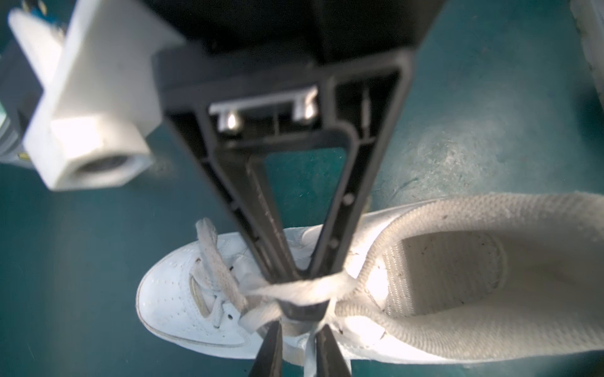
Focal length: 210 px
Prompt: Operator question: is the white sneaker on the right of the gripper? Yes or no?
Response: Yes

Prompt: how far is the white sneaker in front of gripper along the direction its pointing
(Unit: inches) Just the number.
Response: 1.7

